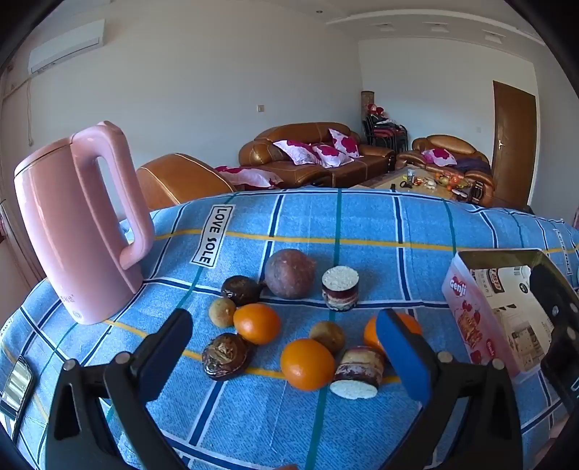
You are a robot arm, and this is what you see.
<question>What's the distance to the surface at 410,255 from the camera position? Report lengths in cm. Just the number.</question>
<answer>23</answer>
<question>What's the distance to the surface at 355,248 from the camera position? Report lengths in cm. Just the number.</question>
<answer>25</answer>
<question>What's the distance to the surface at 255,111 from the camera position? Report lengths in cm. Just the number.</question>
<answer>223</answer>
